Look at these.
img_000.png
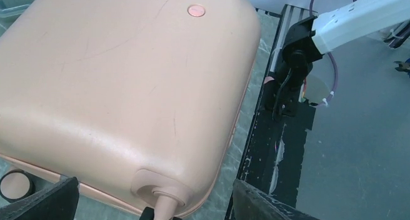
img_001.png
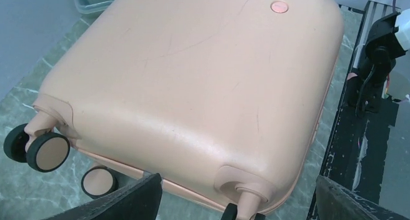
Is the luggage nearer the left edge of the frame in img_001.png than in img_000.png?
No
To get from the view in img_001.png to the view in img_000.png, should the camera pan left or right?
Right
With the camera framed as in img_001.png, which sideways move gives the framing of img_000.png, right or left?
Right
